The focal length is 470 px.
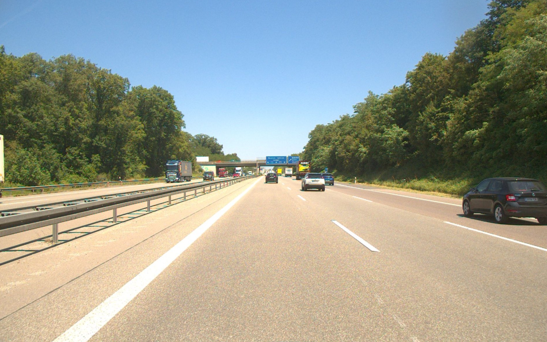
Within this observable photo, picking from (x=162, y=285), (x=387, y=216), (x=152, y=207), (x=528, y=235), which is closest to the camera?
(x=162, y=285)

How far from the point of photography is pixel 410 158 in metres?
65.3

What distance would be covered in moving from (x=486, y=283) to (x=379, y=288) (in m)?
1.63

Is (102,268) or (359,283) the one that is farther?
(102,268)

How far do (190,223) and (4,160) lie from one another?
20.5 metres

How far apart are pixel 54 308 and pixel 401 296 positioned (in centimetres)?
407

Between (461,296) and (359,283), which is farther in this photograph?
(359,283)

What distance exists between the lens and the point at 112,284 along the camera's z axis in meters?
6.42

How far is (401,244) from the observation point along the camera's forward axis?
10.2 meters

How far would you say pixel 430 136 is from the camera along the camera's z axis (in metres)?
51.9

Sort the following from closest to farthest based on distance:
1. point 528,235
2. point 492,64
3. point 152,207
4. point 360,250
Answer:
point 360,250, point 528,235, point 152,207, point 492,64

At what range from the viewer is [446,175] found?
4386cm

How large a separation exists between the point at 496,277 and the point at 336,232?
5.51 m

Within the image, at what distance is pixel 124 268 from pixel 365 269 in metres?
3.88

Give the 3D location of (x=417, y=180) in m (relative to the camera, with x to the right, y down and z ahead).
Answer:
(14.97, 0.99, 48.48)

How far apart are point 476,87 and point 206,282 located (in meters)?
46.1

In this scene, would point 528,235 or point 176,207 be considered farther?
point 176,207

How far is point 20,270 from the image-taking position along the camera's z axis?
7.30 metres

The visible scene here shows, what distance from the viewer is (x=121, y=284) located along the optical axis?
6.44m

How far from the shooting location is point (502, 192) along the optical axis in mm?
15397

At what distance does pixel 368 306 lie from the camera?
5.43m

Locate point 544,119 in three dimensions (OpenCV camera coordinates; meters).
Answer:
(18.14, -3.29, 31.28)

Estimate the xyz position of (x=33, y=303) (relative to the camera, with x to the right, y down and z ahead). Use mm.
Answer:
(-2765, 1459, 5442)
